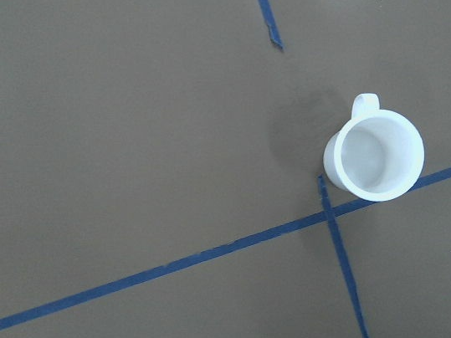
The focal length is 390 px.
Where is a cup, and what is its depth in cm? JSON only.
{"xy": [374, 156], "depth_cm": 39.8}
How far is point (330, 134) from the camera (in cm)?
41.0
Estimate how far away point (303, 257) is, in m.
0.399
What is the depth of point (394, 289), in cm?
40.2
